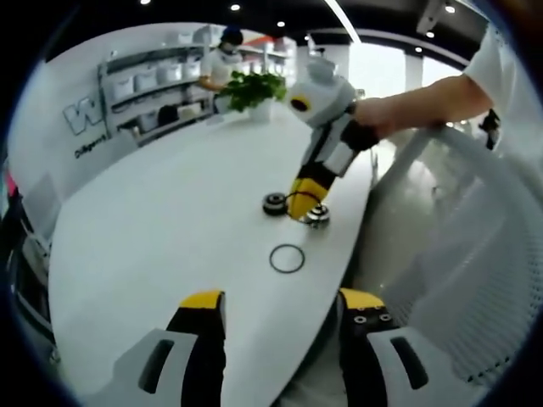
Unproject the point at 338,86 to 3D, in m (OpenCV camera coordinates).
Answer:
(0.068, -0.135, 0.158)

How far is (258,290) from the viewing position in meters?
0.187

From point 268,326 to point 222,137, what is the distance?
0.706m

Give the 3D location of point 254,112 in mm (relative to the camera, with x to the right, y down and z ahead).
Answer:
(-121, -508, 849)

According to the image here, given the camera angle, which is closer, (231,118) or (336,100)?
(336,100)

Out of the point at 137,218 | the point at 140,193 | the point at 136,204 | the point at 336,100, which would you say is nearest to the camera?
the point at 336,100

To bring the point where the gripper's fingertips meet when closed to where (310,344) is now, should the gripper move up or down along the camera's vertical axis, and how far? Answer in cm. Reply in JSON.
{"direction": "down", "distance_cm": 7.2}

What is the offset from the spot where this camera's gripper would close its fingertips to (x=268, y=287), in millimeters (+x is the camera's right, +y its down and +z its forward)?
(-13, 30, 75)

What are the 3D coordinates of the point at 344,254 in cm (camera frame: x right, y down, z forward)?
(8.7, 5.9, 21.7)

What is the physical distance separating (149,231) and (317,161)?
301 mm

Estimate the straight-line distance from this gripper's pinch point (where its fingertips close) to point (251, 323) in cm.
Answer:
7.7

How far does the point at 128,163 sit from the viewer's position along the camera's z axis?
64.0 cm

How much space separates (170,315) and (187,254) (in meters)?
0.093

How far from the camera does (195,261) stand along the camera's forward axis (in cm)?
22.0

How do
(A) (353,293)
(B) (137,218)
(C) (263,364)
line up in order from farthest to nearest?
(B) (137,218) → (C) (263,364) → (A) (353,293)

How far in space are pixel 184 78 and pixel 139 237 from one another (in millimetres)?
2410

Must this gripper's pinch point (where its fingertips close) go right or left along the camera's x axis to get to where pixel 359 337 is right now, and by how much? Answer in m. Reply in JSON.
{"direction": "right", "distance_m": 0.030}

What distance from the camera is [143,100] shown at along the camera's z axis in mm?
1598

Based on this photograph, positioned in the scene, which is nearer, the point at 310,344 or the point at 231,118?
the point at 310,344

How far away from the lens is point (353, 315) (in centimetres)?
7.2

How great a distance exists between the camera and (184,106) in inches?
77.77

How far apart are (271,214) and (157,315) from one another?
220mm

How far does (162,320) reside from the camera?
149 millimetres

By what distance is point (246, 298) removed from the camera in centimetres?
18.0

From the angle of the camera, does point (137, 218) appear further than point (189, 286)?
Yes

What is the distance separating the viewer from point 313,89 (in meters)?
0.162

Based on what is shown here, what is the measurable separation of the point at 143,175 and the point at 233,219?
0.436 meters
